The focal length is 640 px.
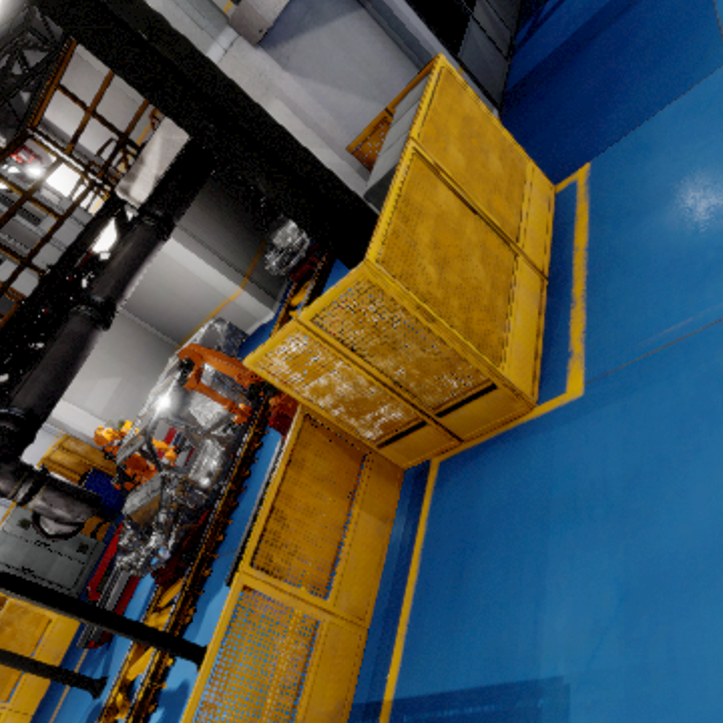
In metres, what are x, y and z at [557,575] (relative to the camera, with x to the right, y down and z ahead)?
(1.55, 1.69, 4.75)

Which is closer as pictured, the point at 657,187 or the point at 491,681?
the point at 491,681

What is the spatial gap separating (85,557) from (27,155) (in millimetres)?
16730

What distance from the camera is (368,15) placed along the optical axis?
11.8m

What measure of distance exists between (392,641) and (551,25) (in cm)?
1257

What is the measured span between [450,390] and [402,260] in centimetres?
139

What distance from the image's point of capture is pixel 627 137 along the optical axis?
26.6 feet

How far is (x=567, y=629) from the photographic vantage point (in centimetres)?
436

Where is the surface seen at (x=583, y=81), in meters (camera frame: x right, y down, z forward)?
(3.58, -4.39, 10.35)

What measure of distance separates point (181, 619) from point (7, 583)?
3007 millimetres

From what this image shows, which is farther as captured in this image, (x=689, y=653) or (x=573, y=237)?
(x=573, y=237)

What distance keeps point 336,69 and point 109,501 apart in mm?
12573

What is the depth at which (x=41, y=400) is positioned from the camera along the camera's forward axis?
28.1 ft

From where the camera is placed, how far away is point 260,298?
1748 centimetres

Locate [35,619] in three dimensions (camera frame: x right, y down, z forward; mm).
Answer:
(-6886, 5644, 14577)

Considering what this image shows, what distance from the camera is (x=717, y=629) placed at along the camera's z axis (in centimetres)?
346

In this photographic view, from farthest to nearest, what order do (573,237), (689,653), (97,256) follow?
(97,256)
(573,237)
(689,653)

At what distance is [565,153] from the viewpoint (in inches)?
366

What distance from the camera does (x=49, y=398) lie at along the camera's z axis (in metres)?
8.66

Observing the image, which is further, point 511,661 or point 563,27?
point 563,27

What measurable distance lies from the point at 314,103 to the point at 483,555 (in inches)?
261

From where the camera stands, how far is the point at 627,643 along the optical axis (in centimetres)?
389

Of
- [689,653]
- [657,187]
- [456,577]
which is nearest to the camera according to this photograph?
[689,653]
